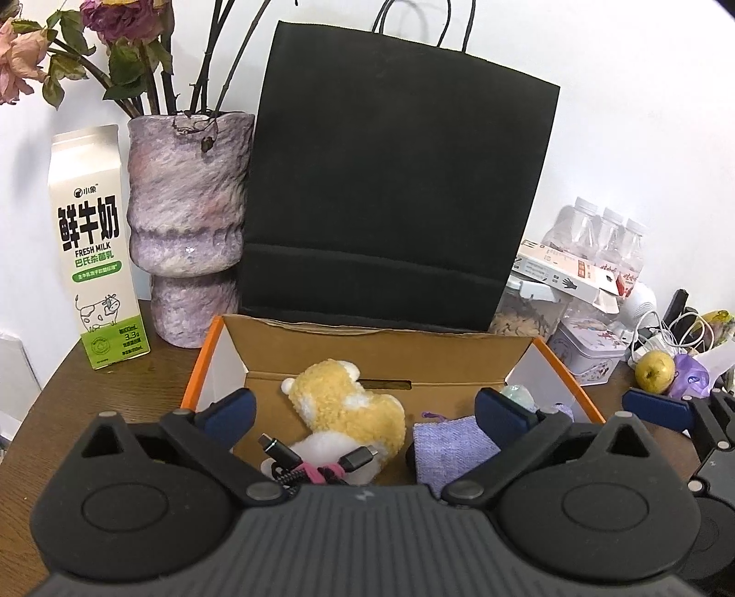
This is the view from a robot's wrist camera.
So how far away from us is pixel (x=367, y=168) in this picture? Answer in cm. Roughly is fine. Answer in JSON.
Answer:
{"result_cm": 27}
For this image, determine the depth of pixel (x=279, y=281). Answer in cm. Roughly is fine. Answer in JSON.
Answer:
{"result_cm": 31}
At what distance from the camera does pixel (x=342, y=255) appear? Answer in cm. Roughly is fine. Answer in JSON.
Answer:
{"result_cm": 30}
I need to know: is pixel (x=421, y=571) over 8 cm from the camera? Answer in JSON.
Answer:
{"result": false}
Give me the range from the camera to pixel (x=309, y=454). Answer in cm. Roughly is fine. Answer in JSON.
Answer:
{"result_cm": 21}
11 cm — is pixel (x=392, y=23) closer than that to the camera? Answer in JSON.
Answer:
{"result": false}
